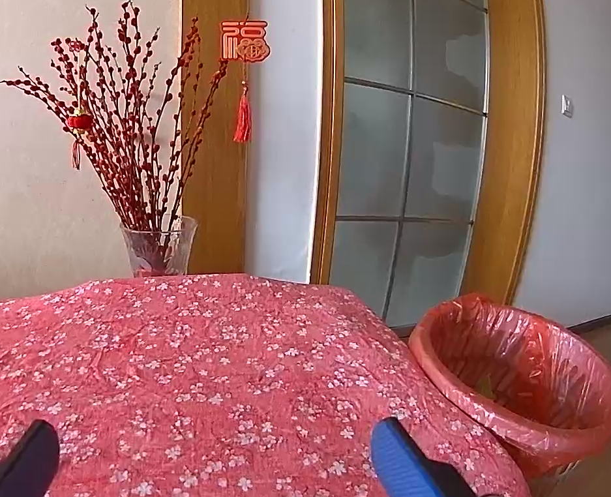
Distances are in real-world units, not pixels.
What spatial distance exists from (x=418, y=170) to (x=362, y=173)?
272 mm

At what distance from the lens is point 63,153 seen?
0.796m

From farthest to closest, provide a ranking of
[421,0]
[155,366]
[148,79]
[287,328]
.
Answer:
[421,0] → [148,79] → [287,328] → [155,366]

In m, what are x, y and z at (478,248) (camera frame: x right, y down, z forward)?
(0.809, -0.026, 1.750)

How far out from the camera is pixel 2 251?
30.97 inches

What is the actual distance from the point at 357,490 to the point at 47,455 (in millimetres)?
212

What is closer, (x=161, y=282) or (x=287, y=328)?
(x=287, y=328)

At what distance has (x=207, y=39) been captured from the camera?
2.759 feet

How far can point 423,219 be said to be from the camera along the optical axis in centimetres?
167.2

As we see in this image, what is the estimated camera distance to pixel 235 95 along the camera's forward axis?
2.978ft

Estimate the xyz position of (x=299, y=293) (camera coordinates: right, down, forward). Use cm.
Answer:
(-0.7, 5.6, 50.2)

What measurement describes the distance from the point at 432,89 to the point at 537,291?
1033mm

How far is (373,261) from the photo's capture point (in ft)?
5.358

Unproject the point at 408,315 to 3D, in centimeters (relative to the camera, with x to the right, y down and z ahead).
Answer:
(48.7, 29.3, 181.6)

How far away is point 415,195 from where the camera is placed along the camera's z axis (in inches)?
63.77

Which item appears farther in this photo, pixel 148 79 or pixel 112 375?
pixel 148 79

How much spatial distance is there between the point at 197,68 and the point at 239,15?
0.580ft

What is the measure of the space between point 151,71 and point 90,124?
0.512 meters

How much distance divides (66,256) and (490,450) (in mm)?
965

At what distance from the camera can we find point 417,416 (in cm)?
30.4

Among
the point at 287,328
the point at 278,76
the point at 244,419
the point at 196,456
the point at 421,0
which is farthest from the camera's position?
the point at 421,0

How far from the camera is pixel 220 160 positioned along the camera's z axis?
94.1cm

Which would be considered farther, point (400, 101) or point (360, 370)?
point (400, 101)
